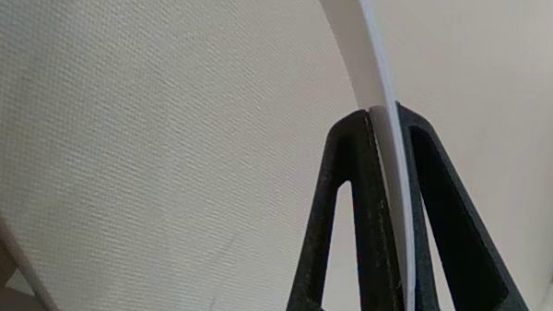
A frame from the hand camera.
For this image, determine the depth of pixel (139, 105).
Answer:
The distance from the camera to pixel (139, 105) is 20.8cm.
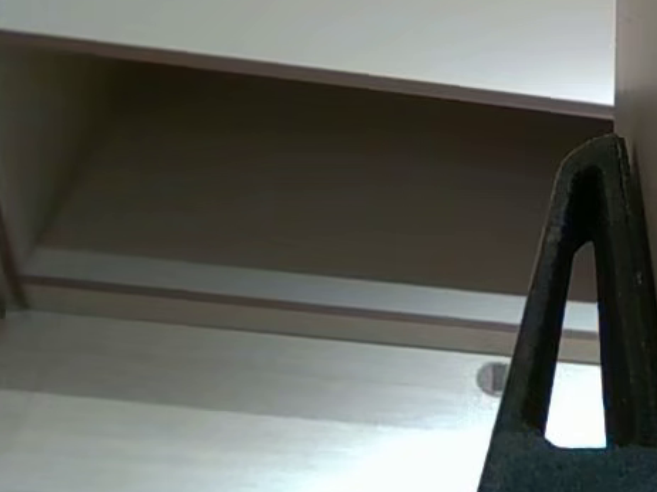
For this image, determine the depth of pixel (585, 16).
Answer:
The distance from the camera to pixel (585, 16) is 107.8cm.
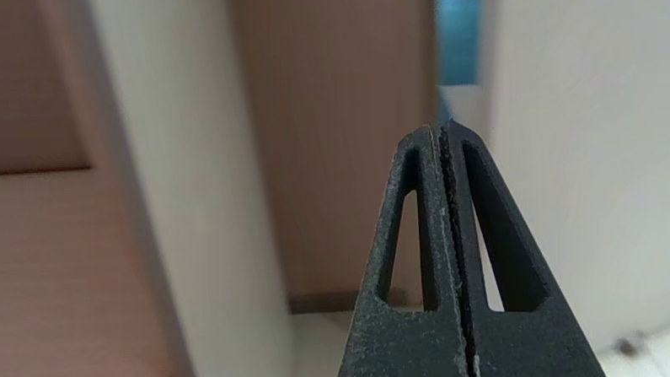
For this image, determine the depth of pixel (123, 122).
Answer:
The distance from the camera to pixel (123, 122) is 40.4cm.
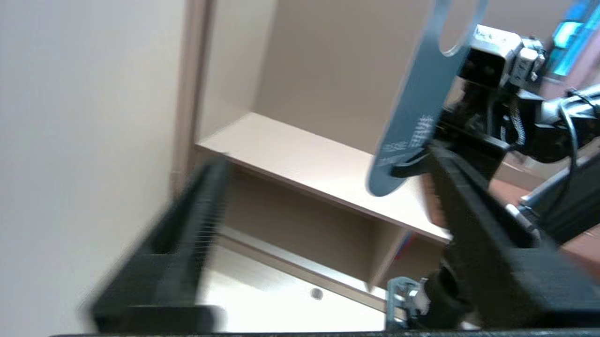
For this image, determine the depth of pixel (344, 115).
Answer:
The distance from the camera to pixel (344, 115) is 139.3cm.
